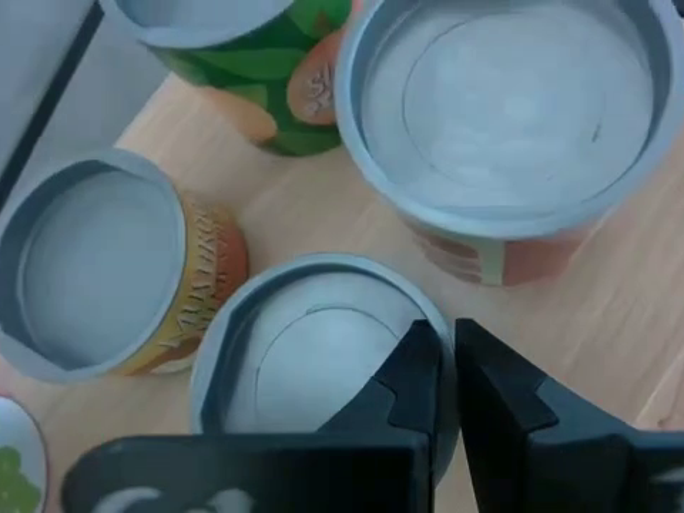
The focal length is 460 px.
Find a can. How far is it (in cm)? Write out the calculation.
Pixel: (114, 262)
Edge pixels: (38, 378), (167, 176)
Apparent span = √((167 - 38)² + (378 - 176)²) = 240 px
True span ≈ 6.1 cm
Depth = focal length × true span / apparent span = 460 × 6.1 / 240 = 11.7 cm
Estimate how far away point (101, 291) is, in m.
0.12
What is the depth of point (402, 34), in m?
0.09
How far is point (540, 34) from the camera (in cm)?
8.5
